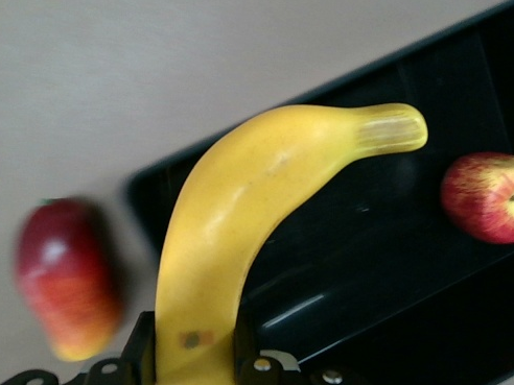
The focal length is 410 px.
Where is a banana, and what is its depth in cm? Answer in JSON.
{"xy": [278, 157], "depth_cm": 14.0}
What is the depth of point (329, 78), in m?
0.33
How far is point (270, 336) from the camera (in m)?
0.36
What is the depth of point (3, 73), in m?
0.29
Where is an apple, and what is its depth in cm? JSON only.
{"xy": [494, 193], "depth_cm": 31.4}
